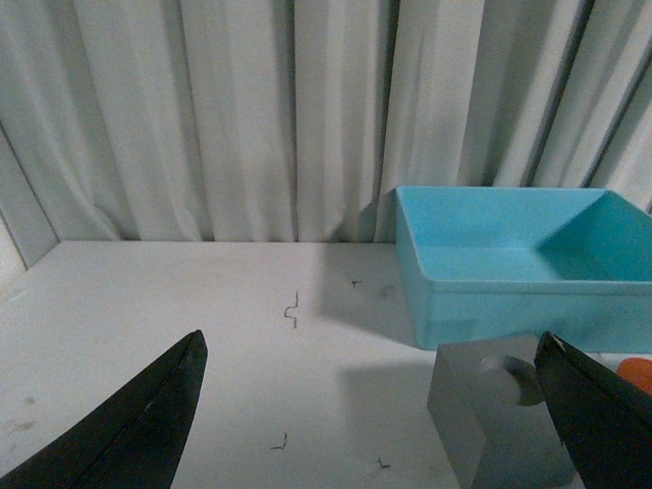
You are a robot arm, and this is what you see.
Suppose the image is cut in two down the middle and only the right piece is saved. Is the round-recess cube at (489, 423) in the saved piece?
yes
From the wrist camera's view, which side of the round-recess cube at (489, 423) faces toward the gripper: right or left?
left
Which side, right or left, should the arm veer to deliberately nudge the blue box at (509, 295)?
right
